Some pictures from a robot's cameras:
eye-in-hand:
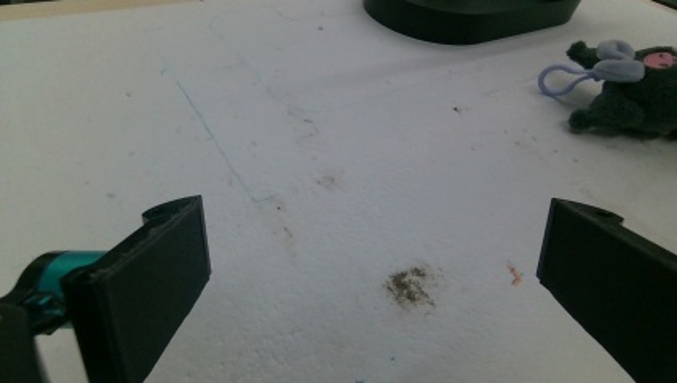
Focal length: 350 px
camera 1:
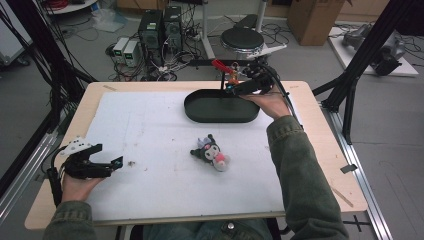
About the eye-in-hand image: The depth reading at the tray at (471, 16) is 0.315 meters.
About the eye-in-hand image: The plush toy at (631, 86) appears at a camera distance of 0.251 meters.
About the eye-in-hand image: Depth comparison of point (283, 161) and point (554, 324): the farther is point (283, 161).
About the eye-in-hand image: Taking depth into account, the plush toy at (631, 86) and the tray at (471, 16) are 0.140 meters apart.
